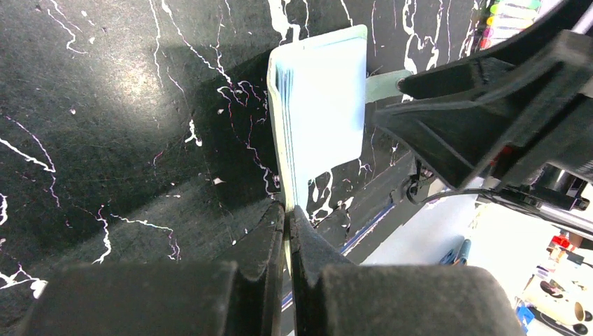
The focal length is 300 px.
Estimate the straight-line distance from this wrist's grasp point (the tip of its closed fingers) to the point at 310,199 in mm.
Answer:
109

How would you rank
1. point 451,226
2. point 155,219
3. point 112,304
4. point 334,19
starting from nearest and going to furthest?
point 112,304 → point 155,219 → point 334,19 → point 451,226

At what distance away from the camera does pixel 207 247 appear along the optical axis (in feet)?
0.65

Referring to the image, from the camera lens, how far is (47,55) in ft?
0.36

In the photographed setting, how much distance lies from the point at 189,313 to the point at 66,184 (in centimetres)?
13.3

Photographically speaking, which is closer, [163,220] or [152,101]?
[152,101]

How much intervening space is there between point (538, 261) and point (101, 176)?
122.50 inches

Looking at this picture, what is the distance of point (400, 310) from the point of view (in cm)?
3.0

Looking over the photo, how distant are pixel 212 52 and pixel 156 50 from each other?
2.8 cm

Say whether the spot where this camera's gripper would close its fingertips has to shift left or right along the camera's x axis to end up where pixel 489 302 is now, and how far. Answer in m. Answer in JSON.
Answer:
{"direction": "right", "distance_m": 0.023}

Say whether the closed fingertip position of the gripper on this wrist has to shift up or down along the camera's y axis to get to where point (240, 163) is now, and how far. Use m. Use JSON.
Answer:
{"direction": "up", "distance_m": 0.022}

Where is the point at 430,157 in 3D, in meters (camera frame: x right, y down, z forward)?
(0.097, -0.009, 0.210)

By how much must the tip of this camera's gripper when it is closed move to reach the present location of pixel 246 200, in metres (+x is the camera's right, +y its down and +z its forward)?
(-0.028, 0.002, 0.057)

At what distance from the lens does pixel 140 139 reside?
0.14 m

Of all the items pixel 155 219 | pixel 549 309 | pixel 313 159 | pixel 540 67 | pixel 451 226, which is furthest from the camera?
pixel 549 309

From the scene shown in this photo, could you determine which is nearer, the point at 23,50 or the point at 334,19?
the point at 23,50

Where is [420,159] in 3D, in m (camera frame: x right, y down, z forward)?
(0.092, -0.008, 0.214)

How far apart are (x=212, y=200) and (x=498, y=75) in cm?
20.5

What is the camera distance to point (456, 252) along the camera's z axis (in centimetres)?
77.0

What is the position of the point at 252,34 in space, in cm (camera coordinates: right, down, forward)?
(-2.1, -7.3, 16.2)

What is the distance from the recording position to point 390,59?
256 millimetres

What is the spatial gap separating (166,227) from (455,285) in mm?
167

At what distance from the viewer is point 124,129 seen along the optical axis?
13.8 cm

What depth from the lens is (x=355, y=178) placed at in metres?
0.29

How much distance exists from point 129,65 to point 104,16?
2.0cm

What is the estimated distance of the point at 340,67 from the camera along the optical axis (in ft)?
0.68

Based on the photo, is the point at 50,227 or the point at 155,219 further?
the point at 155,219
